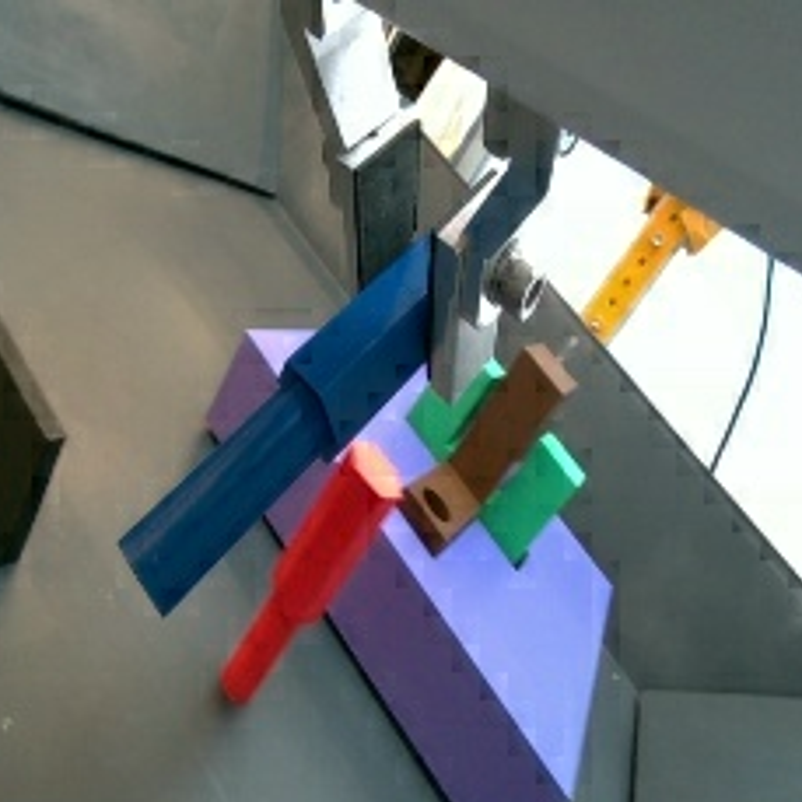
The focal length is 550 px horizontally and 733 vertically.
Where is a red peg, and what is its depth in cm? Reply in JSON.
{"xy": [358, 492], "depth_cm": 18.2}
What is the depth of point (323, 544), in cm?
19.0
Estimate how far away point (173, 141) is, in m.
0.484
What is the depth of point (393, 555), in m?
0.263
